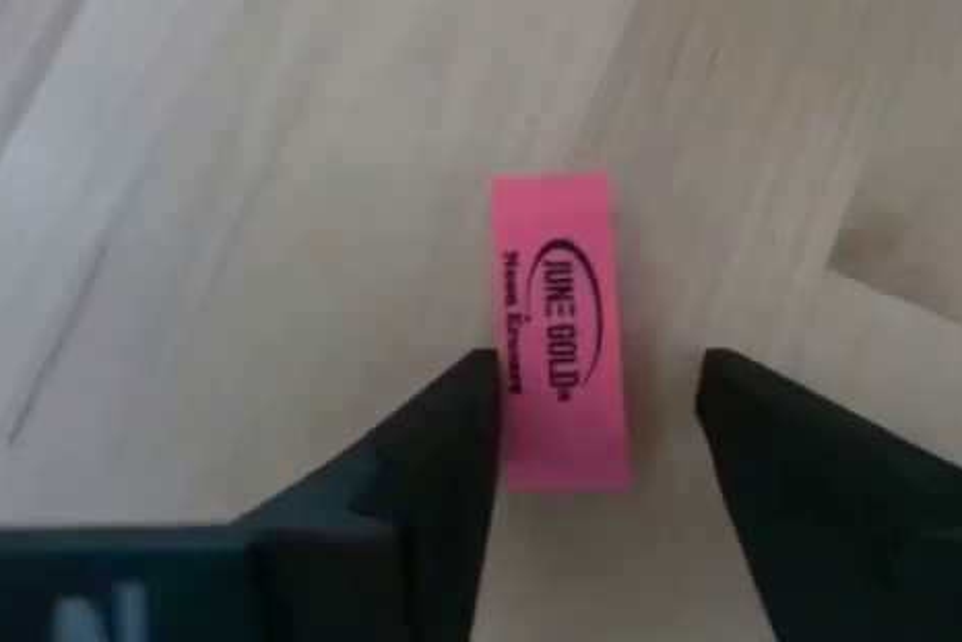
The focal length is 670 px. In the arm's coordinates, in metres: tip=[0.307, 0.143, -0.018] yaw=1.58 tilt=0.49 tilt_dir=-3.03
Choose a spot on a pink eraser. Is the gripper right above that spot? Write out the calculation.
Pink eraser: at (554, 323)
Spot straight below the gripper: (606, 381)
Offset right in the image ≈ -0.008 m
Offset up in the image ≈ 0.008 m
Image right, in the arm's axes = (cos(yaw), sin(yaw)) = (cos(1.58), sin(1.58)) = (-0.009, 1.000)
Image up, in the arm's axes = (-sin(yaw), cos(yaw)) = (-1.000, -0.009)
Move = offset right × image right + offset up × image up = -0.008 × (-0.009, 1.000) + 0.008 × (-1.000, -0.009) = (-0.008, -0.008) m
Target = tip + move = (0.307, 0.143) + (-0.008, -0.008) = (0.299, 0.135) m
Length of the move = √((-0.008)² + (-0.008)²) = 0.011 m
Lined up (within 0.02 m)? 0.011 < 0.02, so yes
